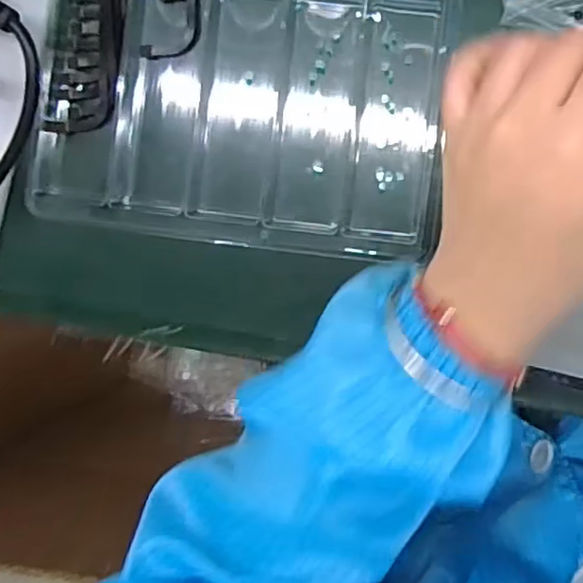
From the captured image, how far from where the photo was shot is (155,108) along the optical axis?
13.69 inches

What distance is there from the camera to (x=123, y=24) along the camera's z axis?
0.338 metres

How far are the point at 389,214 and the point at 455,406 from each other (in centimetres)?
12.6

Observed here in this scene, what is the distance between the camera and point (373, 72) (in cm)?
31.5

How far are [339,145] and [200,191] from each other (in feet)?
0.260

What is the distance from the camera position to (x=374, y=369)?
0.238m

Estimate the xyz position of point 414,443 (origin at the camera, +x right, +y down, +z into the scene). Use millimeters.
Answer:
(45, 52, 226)

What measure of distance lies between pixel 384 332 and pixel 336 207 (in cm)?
10.8

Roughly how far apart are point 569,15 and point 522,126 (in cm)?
14.5

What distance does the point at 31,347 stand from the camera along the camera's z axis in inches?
35.24

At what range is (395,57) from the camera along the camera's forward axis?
1.014ft

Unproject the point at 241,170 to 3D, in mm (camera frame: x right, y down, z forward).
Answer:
(-24, -67, 341)

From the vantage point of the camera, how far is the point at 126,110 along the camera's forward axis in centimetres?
35.0

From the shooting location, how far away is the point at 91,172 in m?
0.356

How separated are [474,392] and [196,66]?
22.5 centimetres

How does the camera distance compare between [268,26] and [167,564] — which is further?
[268,26]

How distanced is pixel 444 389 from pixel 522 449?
0.189m

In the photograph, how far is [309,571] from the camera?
0.273 m

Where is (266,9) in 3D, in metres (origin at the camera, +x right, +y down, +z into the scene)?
(-0.013, -0.150, 0.320)
